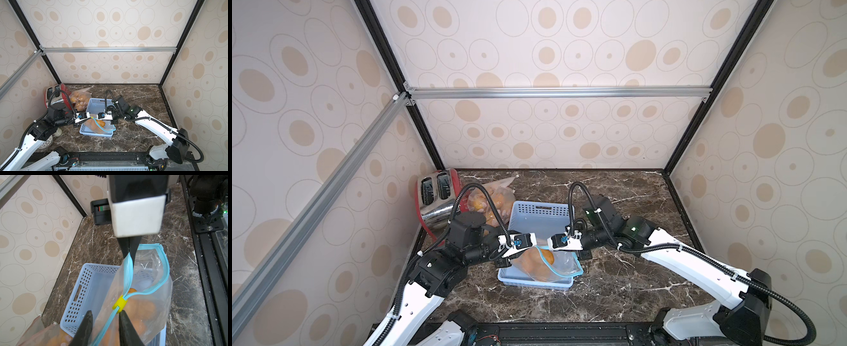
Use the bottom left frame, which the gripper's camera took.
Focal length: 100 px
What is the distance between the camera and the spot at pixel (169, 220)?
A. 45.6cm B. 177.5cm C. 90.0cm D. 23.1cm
A.
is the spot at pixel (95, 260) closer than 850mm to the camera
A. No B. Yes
B.
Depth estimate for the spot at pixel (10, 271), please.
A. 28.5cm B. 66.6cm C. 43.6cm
C.
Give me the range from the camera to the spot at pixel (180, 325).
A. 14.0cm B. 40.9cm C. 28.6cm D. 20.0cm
C.
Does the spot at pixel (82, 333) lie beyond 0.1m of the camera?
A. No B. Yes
A.
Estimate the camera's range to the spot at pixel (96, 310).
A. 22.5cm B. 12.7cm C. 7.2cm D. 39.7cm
D.
